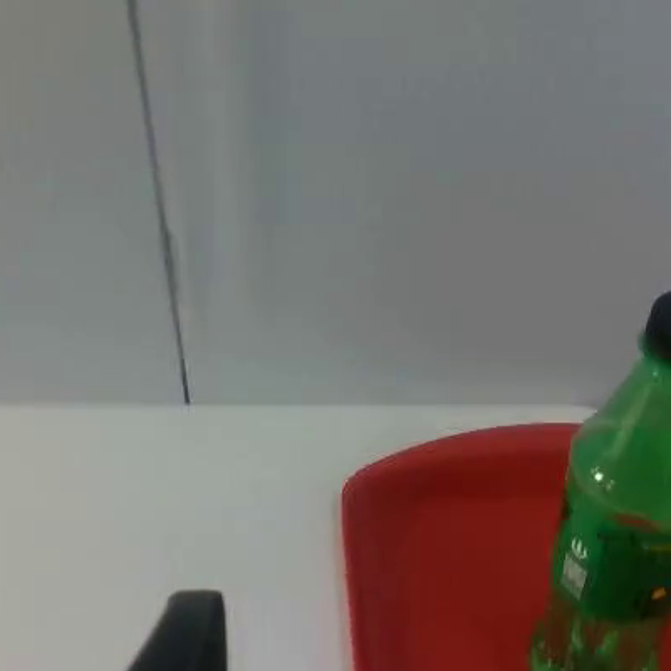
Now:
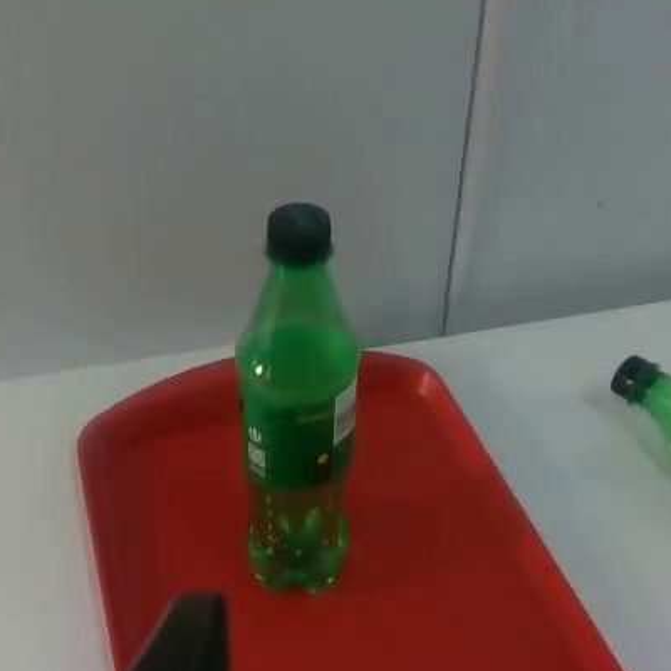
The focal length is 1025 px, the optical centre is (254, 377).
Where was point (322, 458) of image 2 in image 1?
[659, 593]
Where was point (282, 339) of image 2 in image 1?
[638, 450]
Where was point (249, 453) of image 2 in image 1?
[563, 566]
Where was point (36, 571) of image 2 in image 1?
[284, 632]
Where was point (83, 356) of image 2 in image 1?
[357, 392]
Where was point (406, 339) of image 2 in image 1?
out of view
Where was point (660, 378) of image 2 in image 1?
out of view
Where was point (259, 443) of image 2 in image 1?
[582, 561]
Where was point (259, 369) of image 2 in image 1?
[599, 476]
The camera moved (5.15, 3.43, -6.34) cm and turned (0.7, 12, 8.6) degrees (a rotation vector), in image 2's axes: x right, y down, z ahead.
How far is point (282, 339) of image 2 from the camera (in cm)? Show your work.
In image 1: (638, 450)
Lens distortion: small
With the camera's turn undone = (638, 450) rotated by (-0.7, -12, -8.6) degrees = (416, 419)
Disparity in x = 416 - 282 = 134 px
Pixels from centre = 416 - 254 = 162 px
Depth = (focal length · move right - pixels from centre · move ahead) / disparity = (1025 · 5.15 - 162 · (-6.34)) / 134 = (5278.75 - (-1027.08)) / 134 = 6305.83 / 134 = 47.1 cm
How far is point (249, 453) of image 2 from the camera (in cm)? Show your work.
In image 1: (563, 566)
Lens distortion: small
With the camera's turn undone = (563, 566) rotated by (-0.7, -12, -8.6) degrees = (365, 540)
Disparity in x = 365 - 249 = 116 px
Pixels from centre = 365 - 254 = 111 px
Depth = (focal length · move right - pixels from centre · move ahead) / disparity = (1025 · 5.15 - 111 · (-6.34)) / 116 = (5278.75 - (-703.74)) / 116 = 5982.49 / 116 = 51.6 cm
